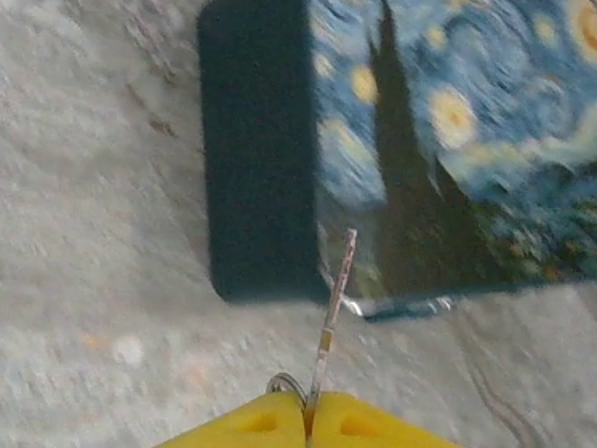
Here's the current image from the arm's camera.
From the viewpoint of this photo, the padlock at pixel (452, 116) is 21 cm away.
The range from the camera to point (354, 37) is 19 cm.
The Euclidean distance from point (389, 31) to the padlock at pixel (452, 116) measures 4 cm.
In camera coordinates, point (229, 335) has a depth of 24 cm.
